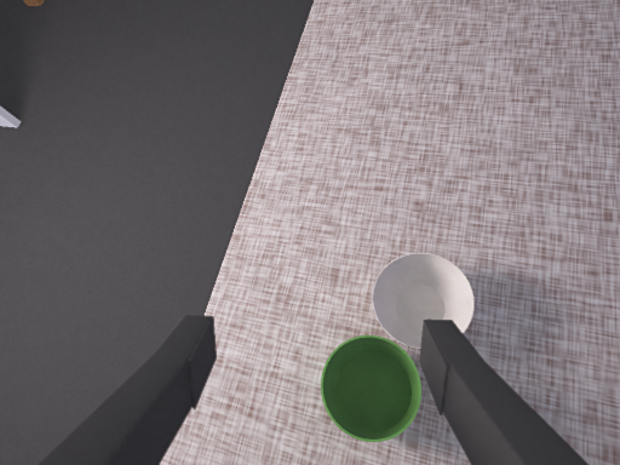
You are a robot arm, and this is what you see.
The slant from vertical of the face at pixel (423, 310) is 90 degrees.
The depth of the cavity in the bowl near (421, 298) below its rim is 5 cm.
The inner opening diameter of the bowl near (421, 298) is 12 cm.
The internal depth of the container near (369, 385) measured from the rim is 8 cm.
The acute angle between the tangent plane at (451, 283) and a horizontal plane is 53 degrees.
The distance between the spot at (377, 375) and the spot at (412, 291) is 13 cm.
